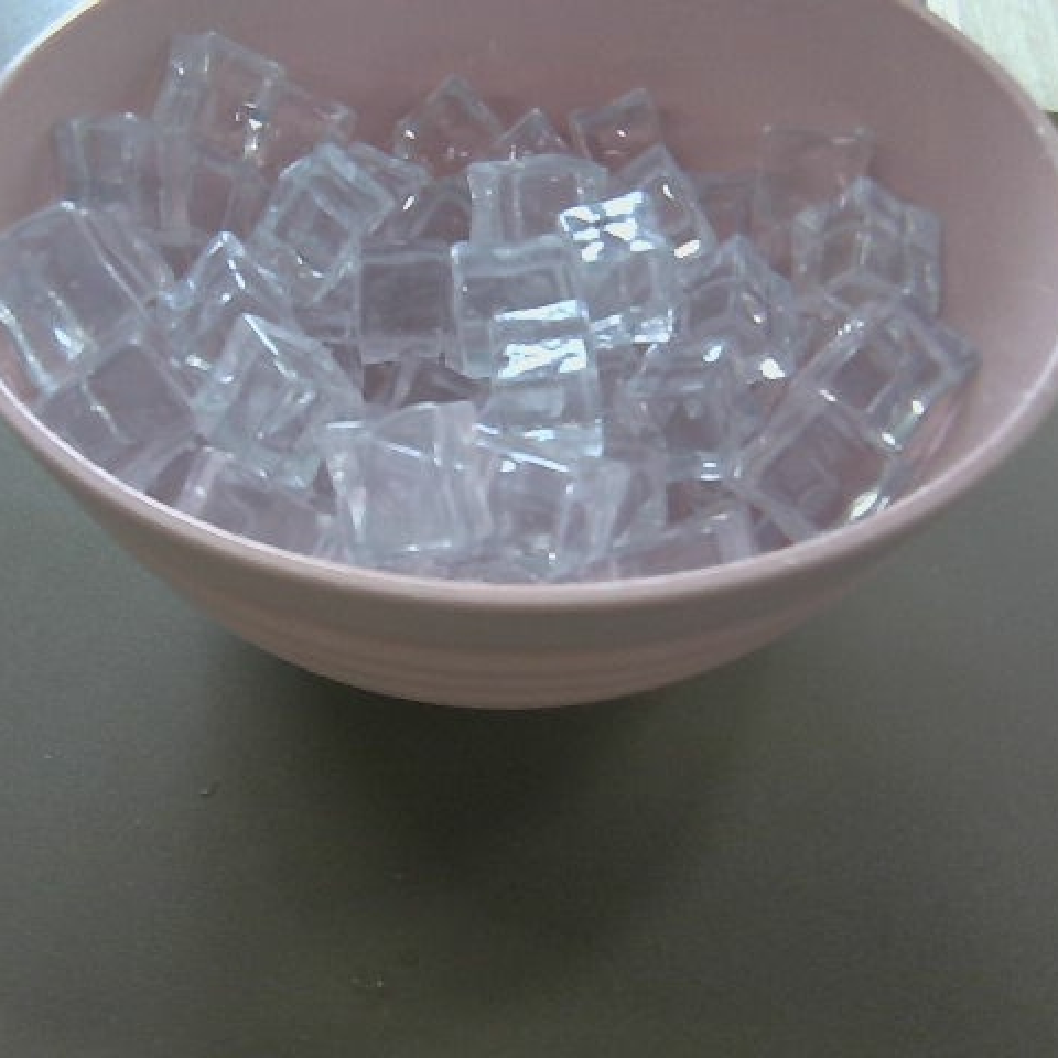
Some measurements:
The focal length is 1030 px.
From this photo, how wide is the ice located at x=519, y=197? In centimeters, please. Answer in a sentence.
Answer: It's about 2.9 cm across.
Depth reading at the bowl? In centimeters, please. Tell me briefly.
Answer: Roughly 19.5 cm from the viewpoint.
